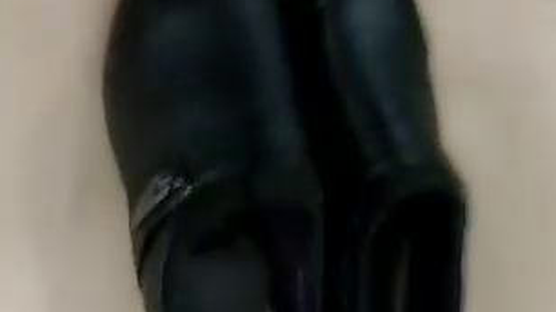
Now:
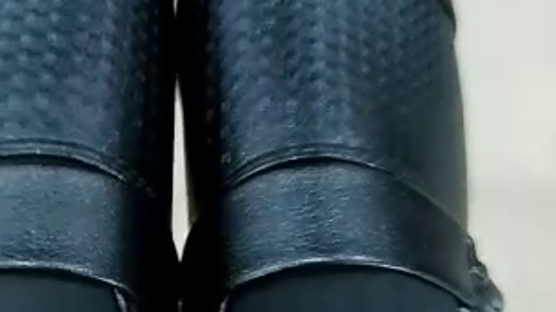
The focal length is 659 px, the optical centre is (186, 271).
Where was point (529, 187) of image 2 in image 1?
hidden
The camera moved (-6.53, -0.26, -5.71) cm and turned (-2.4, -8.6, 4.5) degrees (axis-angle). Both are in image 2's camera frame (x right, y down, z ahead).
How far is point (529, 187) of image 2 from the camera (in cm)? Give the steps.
Same point in image 1: hidden, so can't triangulate
Estimated depth ≈ 40.5 cm
